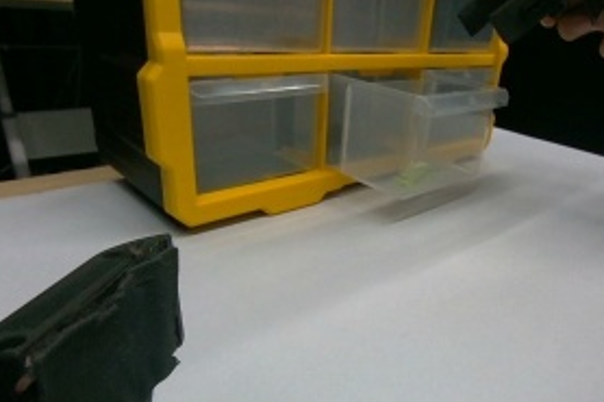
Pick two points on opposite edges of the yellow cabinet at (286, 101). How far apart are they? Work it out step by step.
Real size ~ 33.9 cm
Endpoints: (92, 101), (505, 101)
Size in pixels = 505 - 92 = 413 px
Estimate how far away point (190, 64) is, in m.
0.290
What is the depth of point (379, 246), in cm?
34.9
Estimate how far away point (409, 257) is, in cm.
33.7
